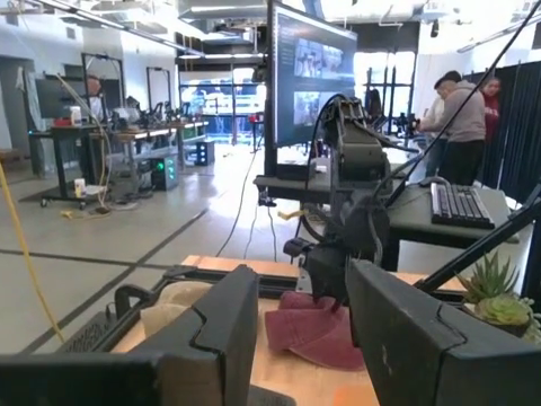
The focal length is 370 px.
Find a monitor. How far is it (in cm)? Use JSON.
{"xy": [312, 49], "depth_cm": 126.5}
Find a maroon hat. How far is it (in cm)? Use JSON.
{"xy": [307, 328], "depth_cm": 57.7}
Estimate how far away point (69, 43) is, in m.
5.597
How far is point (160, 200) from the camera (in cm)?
485.0
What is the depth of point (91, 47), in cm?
566.5
